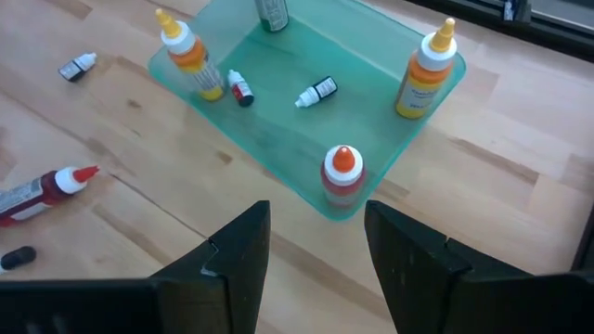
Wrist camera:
Operator: To get the green tray near 341,41 over to the orange bottle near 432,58, would it have to move closer to the camera or farther from the camera?
[1] farther [2] closer
Robot: 2
Operator: Is the robot hand farther left than the orange bottle?
[1] Yes [2] No
Robot: 1
Operator: Is the green tray near 341,41 to the right of the tool center point of the end effector?
[1] No [2] Yes
Robot: 2
Operator: Gripper should close in on the green tray near 341,41. Down or up in the image?
[1] up [2] down
Robot: 1
